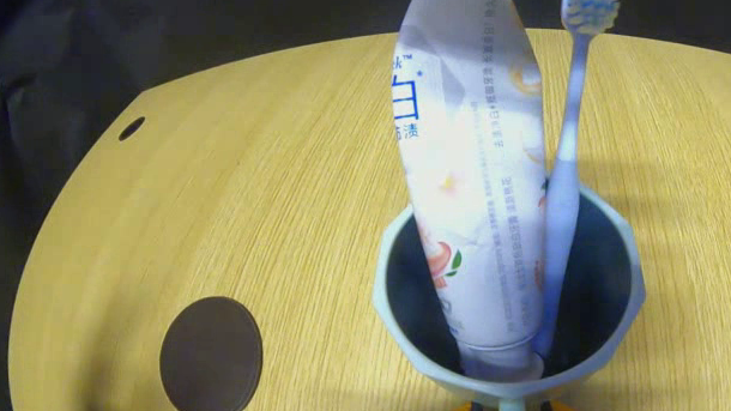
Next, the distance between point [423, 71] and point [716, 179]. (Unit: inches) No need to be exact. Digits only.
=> 10
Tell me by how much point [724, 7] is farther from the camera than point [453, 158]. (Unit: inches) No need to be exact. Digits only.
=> 5
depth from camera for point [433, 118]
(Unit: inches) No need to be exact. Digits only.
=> 3
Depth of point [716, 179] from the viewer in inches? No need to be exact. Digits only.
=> 7
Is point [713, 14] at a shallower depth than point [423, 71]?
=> No
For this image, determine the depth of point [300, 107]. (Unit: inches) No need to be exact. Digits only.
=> 14
